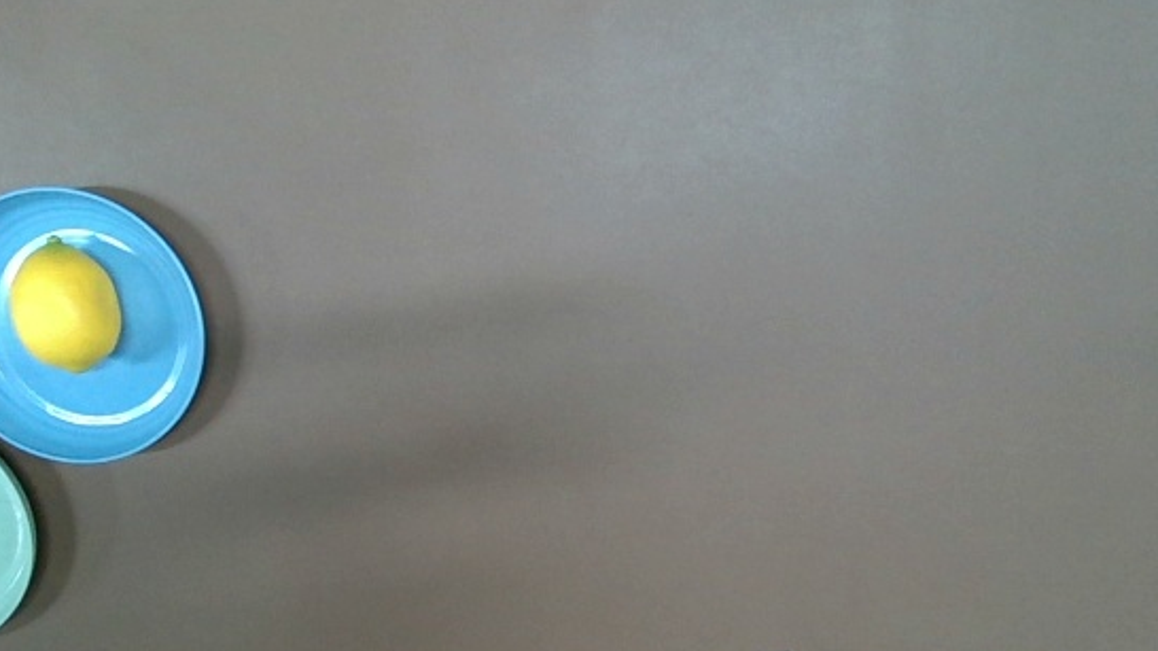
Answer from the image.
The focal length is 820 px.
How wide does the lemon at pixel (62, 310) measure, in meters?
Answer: 0.077
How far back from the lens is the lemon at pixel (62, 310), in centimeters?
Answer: 53.0
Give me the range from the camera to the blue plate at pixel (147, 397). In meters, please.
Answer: 0.593
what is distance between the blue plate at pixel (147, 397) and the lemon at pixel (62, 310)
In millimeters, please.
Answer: 89
